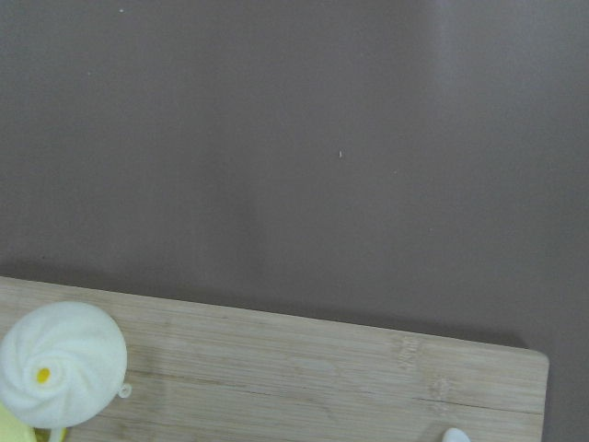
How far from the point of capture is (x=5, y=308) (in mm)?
228

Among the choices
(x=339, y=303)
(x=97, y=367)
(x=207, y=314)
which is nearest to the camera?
(x=97, y=367)

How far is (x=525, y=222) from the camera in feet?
0.89

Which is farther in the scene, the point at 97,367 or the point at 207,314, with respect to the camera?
the point at 207,314

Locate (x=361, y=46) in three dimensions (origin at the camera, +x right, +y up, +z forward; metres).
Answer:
(0.042, 0.113, 0.272)

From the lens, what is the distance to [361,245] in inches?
10.29

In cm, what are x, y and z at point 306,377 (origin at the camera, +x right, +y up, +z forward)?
(0.6, -8.5, 23.6)

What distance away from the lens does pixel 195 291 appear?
250 millimetres

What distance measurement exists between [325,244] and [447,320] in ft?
0.29

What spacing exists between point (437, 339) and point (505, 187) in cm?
10.7

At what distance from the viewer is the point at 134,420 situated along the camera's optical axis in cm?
22.8

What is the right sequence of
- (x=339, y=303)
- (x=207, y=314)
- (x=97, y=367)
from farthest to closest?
(x=339, y=303), (x=207, y=314), (x=97, y=367)

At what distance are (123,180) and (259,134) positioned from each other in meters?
0.09

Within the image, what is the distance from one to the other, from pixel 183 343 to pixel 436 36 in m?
0.24

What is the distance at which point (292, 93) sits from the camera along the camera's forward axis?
0.874 ft

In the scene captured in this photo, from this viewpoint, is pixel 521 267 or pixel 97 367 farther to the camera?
pixel 521 267

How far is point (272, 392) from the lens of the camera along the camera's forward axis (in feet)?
0.77

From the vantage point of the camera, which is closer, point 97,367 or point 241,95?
point 97,367

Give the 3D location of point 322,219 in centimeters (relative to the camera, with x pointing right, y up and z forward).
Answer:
(1.7, 0.2, 26.1)

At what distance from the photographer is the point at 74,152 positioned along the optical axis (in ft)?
0.83

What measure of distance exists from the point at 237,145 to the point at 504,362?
0.660 ft

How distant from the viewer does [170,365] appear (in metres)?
0.23

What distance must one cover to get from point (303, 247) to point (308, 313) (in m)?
0.04
